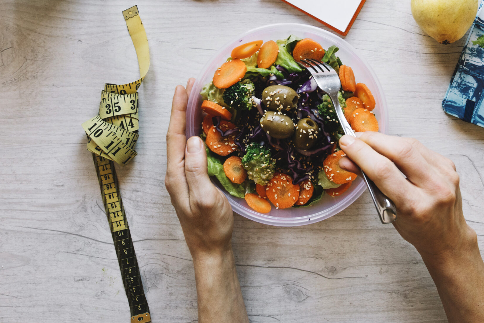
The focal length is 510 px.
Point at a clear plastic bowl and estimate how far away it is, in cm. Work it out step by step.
Pixel: (360, 75)
Opposite edges: (283, 23), (301, 224)
Size in the image = sqrt((301 - 283)^2 + (224 - 23)^2) = 202 px
True size ≈ 18.8 cm
Depth = focal length * true size / size in the image = 510 * 18.8 / 202 = 47.5 cm
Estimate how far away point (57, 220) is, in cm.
50.1
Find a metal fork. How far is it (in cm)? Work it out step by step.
Pixel: (332, 91)
Opposite edges: (312, 59), (391, 222)
Size in the image = sqrt((391 - 312)^2 + (222 - 59)^2) = 181 px
True size ≈ 15.2 cm
Depth = focal length * true size / size in the image = 510 * 15.2 / 181 = 42.8 cm
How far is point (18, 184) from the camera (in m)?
0.50
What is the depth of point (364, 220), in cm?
49.6
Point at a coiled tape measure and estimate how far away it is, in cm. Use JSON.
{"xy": [120, 151], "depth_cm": 47.7}
